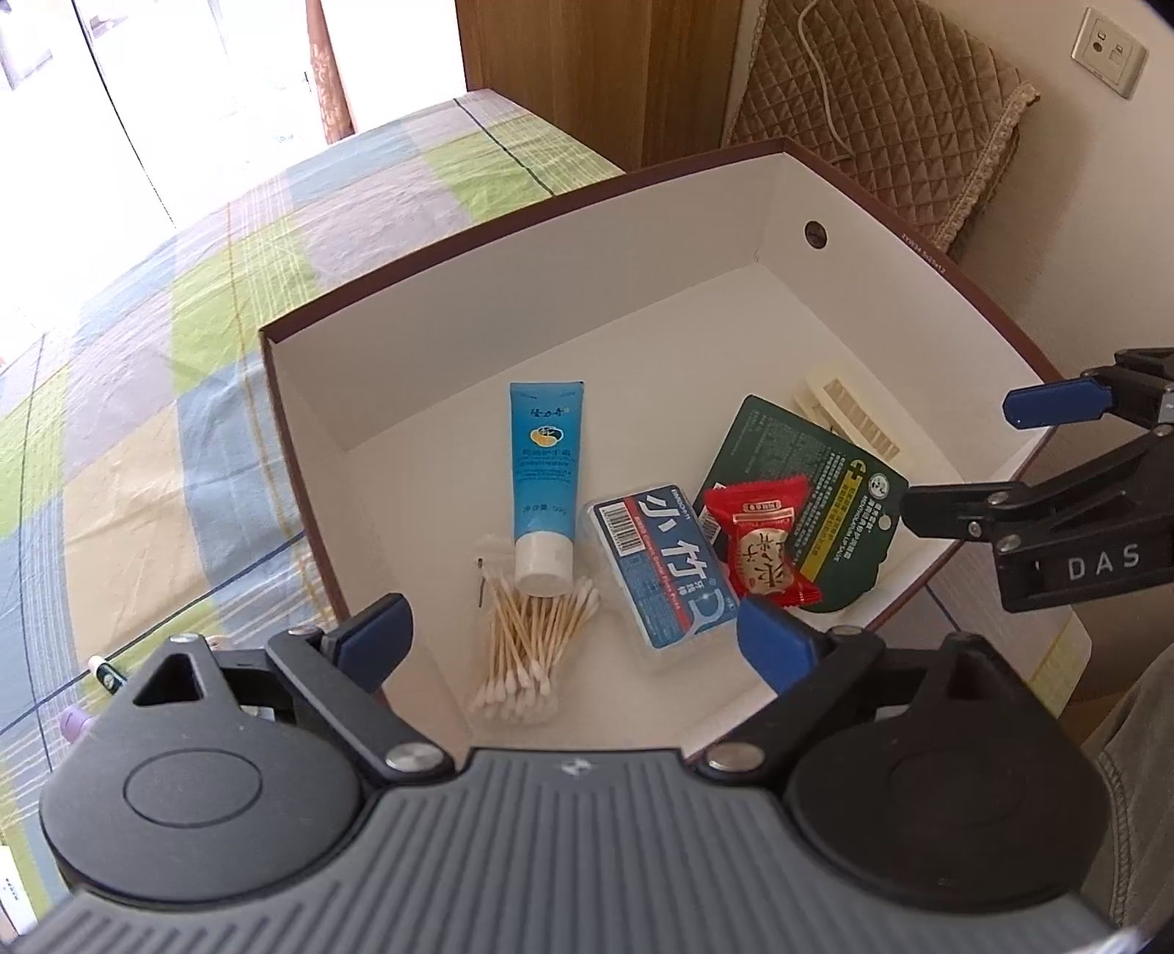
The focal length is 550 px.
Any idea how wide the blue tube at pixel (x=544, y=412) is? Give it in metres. 0.03 m
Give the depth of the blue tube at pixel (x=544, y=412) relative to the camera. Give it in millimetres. 327 mm
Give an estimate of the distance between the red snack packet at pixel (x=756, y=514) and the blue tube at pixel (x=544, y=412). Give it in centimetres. 14 cm
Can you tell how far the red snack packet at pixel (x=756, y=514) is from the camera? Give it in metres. 0.26 m
